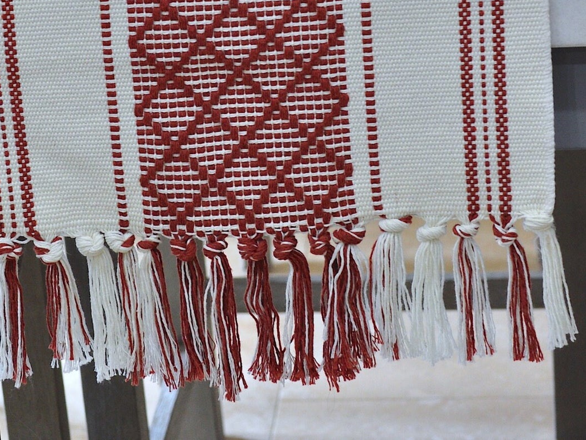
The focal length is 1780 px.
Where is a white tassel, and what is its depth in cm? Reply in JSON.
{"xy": [390, 288], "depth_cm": 97.4}
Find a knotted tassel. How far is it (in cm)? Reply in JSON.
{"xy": [224, 320], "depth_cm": 98.7}
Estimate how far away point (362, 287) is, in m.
0.980
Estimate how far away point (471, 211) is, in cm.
96.3
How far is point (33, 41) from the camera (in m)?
0.945
